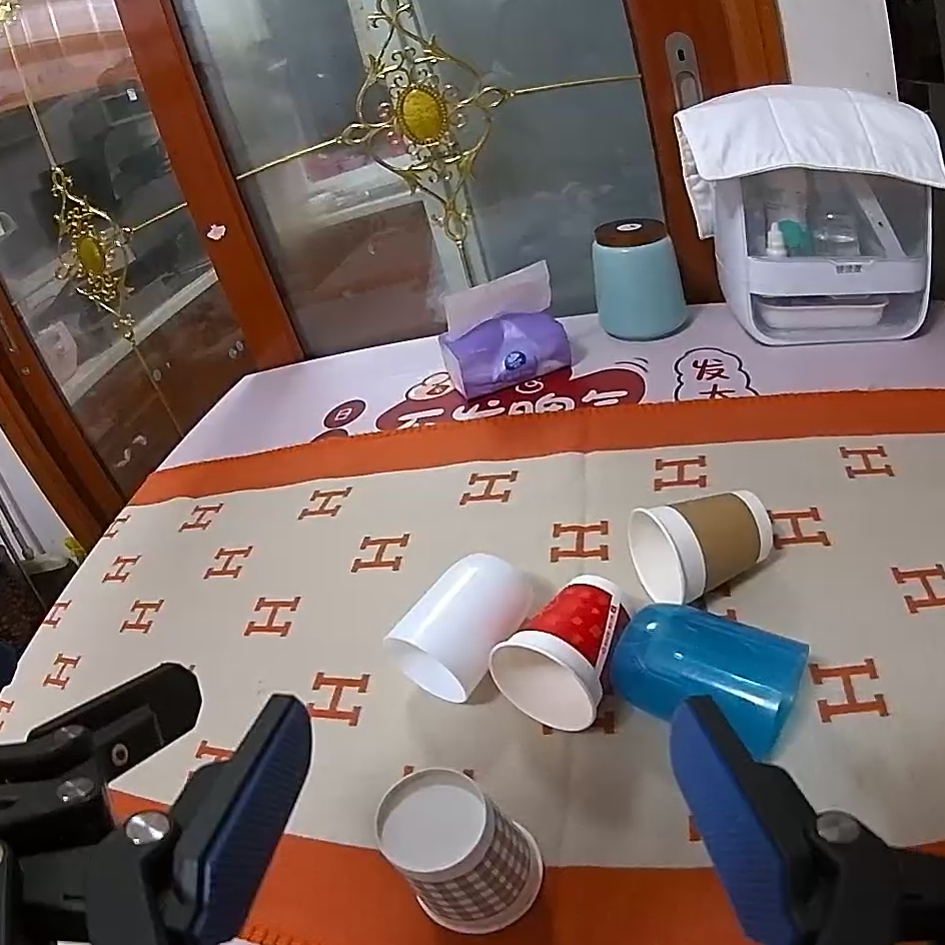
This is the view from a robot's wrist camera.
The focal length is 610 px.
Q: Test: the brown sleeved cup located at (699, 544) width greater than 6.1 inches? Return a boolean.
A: false
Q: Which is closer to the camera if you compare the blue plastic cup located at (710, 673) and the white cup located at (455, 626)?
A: the blue plastic cup
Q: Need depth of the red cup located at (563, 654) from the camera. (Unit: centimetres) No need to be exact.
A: About 33 centimetres.
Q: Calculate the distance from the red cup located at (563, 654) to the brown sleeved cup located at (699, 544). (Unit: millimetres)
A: They're about 120 millimetres apart.
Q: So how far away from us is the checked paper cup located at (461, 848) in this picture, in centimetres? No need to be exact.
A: About 24 centimetres.
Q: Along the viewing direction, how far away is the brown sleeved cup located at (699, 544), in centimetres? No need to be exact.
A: I'd estimate 38 centimetres.
